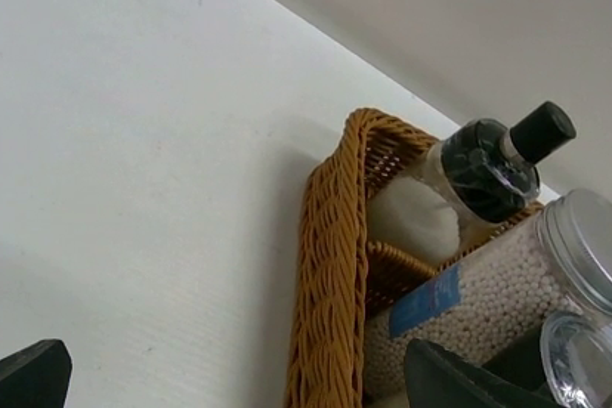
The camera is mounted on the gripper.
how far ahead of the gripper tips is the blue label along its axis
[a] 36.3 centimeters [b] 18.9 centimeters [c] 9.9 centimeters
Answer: c
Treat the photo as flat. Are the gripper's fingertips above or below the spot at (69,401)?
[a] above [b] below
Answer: a
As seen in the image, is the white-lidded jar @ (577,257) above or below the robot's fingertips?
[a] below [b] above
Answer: b
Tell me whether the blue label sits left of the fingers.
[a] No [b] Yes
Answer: a
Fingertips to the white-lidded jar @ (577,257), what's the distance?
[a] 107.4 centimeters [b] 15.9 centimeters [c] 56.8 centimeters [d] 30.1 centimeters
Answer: b
